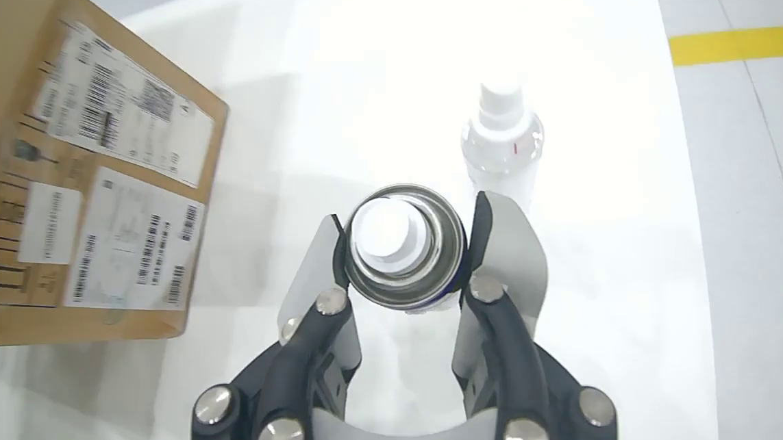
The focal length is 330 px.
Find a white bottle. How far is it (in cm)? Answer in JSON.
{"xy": [503, 136], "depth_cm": 13.7}
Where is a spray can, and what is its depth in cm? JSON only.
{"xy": [406, 237], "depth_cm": 8.9}
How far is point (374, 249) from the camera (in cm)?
8.7
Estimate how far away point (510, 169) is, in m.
0.154
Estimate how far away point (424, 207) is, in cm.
9.9
